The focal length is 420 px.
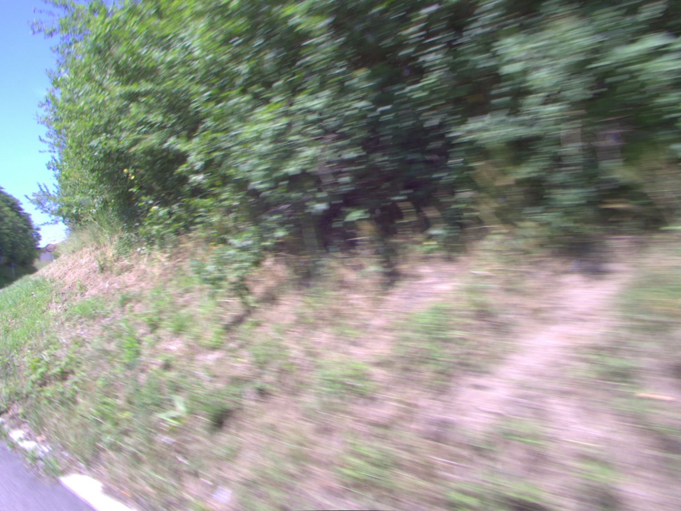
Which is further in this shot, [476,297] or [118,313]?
[118,313]

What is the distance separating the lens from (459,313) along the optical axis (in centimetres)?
262

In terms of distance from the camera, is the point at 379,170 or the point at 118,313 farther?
the point at 118,313

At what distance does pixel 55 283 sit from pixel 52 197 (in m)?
9.43

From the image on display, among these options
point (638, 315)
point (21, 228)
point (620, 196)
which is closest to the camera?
point (638, 315)

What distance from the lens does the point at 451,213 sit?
134 inches

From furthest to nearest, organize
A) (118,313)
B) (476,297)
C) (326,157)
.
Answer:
(118,313)
(326,157)
(476,297)

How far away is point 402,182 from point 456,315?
1.36 m

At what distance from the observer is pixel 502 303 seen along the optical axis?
2503mm

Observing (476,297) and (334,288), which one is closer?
(476,297)

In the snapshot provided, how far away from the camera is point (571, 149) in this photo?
3312 millimetres

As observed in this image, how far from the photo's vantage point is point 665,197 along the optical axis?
97.6 inches

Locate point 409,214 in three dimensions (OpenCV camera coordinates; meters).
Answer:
(0.63, -0.35, 3.78)

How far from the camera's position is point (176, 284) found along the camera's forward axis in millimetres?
5120

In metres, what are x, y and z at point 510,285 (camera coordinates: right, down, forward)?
(1.08, 0.18, 2.63)

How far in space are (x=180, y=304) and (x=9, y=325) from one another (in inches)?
198

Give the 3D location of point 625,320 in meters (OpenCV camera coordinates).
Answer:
(1.36, 0.30, 1.97)

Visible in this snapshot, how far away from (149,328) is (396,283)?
8.76ft

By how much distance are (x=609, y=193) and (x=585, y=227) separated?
55 centimetres

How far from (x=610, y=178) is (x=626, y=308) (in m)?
1.08

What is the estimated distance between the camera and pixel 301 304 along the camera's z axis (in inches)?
144

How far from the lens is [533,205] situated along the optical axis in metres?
3.17

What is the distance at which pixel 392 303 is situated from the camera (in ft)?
10.3
